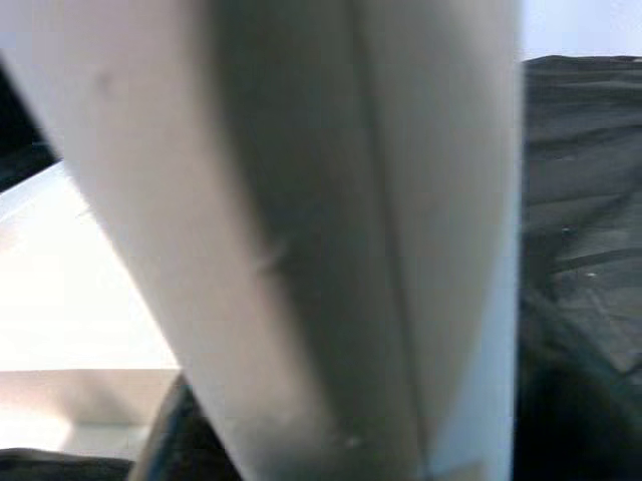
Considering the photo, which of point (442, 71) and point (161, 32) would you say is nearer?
point (161, 32)

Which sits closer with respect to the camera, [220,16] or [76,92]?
[220,16]

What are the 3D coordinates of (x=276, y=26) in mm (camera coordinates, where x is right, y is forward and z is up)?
(-5, 45, 23)

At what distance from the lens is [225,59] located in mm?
49

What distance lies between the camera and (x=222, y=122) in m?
0.053

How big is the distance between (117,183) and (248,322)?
3.3 cm

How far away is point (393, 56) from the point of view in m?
0.054

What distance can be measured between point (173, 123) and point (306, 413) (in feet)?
0.162

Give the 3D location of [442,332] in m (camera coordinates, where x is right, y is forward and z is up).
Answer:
(0.020, 0.067, -0.016)

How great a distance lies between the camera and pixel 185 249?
2.51 inches

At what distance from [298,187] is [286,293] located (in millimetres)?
15

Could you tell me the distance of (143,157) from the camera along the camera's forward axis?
0.066 m

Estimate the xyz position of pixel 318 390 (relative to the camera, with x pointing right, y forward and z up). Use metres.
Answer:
(-0.001, 0.063, -0.024)

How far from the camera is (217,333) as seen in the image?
65 mm

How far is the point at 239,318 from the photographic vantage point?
0.203 feet

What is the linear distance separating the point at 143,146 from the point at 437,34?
0.057 metres

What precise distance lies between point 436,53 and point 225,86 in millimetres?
43

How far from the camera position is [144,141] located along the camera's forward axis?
6.5cm

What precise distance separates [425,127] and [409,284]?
0.026m

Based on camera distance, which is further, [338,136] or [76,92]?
[76,92]

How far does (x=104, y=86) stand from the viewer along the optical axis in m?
0.067
